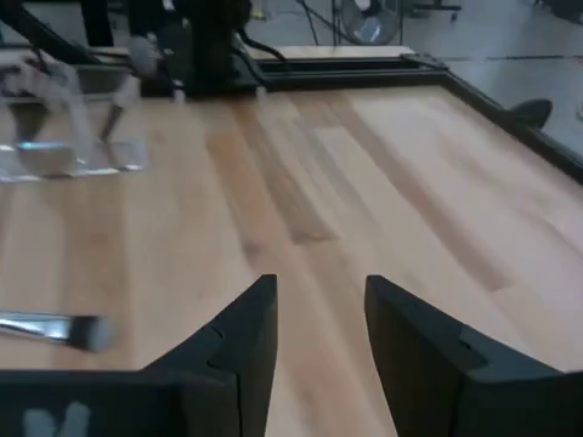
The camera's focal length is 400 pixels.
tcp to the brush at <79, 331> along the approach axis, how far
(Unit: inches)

About 4.1 in along the axis.

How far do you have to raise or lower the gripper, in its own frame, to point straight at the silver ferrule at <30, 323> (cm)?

Shift 8.8 cm down.

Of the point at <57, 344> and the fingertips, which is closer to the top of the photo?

The fingertips are nearer the top of the photo than the point at <57, 344>.

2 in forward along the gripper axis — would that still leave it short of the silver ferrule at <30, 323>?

yes

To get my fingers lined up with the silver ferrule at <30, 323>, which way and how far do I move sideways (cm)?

Approximately 16.7 cm to the left.

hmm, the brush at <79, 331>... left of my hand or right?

That's left.

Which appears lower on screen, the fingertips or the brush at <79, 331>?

The brush at <79, 331> is lower in the camera image.

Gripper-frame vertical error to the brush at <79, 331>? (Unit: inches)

Go 3.6 in down.

